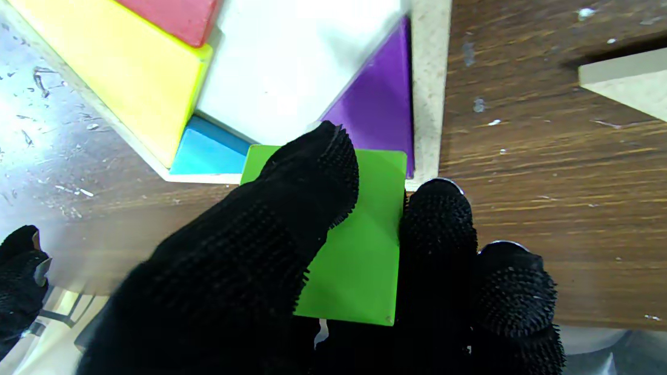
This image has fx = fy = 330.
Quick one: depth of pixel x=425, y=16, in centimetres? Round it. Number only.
10
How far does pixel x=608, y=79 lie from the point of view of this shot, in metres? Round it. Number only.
0.10
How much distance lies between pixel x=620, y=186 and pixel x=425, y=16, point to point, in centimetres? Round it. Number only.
12
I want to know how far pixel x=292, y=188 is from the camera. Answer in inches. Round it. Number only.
3
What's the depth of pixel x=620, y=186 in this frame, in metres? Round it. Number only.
0.14
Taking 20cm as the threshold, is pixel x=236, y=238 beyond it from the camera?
nope
